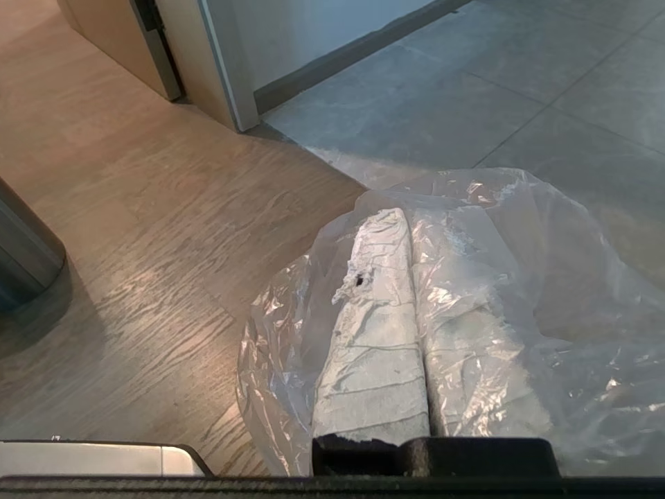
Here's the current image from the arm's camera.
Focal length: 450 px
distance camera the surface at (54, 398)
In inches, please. 33.0 inches
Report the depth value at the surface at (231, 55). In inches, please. 44.9 inches
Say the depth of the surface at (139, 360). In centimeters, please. 87.0 centimeters
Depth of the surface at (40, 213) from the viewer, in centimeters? 115.1 centimeters
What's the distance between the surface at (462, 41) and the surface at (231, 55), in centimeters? 87.7 centimeters
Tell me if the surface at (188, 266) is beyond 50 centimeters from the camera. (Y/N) Y
